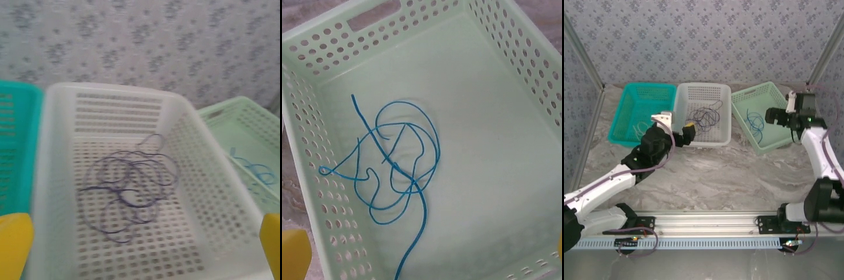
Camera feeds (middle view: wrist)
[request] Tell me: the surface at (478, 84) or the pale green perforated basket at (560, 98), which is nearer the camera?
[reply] the pale green perforated basket at (560, 98)
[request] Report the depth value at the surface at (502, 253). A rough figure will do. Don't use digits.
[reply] two hundred forty-four millimetres
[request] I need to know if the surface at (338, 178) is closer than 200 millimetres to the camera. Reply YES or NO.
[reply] NO
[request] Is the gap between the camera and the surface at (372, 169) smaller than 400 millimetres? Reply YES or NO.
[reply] YES
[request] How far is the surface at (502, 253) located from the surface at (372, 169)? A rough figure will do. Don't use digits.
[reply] one hundred sixty-seven millimetres
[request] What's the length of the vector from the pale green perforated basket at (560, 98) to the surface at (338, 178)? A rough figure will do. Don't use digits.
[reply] two hundred forty-three millimetres
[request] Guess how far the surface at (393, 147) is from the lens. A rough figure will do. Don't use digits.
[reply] three hundred three millimetres
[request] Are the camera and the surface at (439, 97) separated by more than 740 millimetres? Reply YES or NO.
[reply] NO
